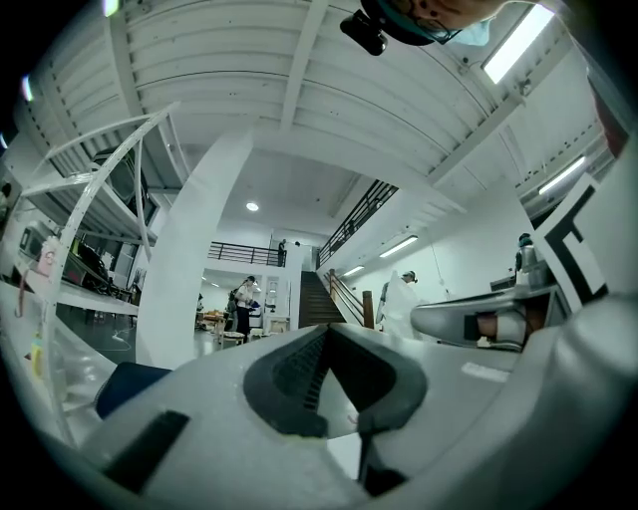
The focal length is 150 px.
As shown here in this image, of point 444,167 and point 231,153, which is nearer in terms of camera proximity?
point 231,153

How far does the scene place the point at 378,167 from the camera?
1685 mm

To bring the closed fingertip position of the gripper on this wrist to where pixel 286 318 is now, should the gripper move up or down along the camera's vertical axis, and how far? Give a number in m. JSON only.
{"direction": "down", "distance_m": 1.231}

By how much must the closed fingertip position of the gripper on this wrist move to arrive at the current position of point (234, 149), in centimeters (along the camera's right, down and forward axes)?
(-73.5, -89.4, 86.9)

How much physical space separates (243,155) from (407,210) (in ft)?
8.89

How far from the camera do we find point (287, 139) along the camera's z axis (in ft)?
4.37

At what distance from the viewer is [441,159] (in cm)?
159.8

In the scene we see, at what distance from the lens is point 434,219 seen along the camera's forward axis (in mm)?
2944

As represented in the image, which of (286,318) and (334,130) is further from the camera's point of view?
(286,318)

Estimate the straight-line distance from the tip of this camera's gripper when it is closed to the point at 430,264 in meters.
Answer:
3.84

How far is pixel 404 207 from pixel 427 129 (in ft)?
4.62

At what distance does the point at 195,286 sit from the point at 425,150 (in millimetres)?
2708

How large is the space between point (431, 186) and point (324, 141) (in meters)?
1.66

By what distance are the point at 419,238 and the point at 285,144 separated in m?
3.56

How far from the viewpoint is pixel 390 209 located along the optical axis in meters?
2.69

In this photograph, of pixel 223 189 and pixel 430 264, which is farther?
pixel 430 264

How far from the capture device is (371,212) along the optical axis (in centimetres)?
340.4

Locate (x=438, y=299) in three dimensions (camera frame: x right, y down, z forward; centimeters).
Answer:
(246.9, 101.4, 273.0)

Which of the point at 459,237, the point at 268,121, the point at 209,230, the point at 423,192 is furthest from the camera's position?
the point at 459,237

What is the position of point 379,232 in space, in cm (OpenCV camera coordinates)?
(126.5, -46.3, 331.5)

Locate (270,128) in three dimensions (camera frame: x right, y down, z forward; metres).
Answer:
(-0.557, -1.293, 1.258)

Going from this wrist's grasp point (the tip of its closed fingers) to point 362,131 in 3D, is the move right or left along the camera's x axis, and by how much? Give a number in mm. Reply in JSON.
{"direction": "right", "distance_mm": 429}

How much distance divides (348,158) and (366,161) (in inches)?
9.53

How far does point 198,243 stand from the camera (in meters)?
0.74

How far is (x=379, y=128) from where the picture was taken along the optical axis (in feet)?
4.48

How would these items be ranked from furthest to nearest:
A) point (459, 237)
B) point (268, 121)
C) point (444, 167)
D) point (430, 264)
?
1. point (430, 264)
2. point (459, 237)
3. point (444, 167)
4. point (268, 121)

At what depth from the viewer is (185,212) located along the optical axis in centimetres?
67.0
